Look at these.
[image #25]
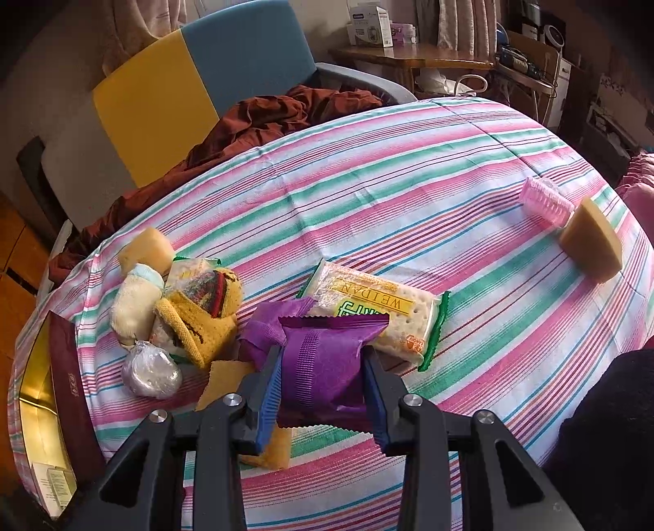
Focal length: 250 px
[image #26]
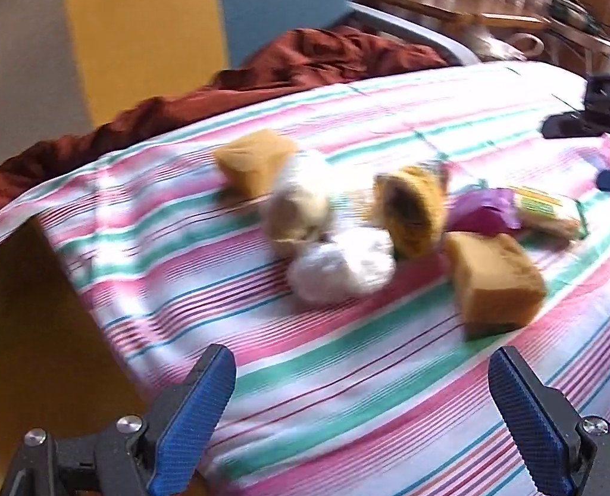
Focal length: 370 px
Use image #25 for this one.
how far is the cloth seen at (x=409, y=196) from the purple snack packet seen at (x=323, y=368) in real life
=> approximately 20.3 cm
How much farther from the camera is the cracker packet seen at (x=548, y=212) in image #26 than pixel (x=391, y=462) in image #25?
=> 13.8 cm
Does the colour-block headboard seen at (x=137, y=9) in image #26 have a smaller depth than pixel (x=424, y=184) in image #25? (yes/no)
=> no
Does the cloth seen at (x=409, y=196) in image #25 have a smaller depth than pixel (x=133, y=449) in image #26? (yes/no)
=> no
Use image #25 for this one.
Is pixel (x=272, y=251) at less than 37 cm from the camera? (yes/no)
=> yes
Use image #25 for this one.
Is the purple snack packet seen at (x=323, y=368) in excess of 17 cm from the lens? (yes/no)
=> no
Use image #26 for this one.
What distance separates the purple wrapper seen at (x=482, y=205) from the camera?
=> approximately 24.6 cm
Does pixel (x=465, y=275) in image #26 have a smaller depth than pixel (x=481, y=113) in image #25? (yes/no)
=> yes
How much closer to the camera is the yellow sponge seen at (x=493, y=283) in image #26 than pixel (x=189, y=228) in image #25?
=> 7.8 cm
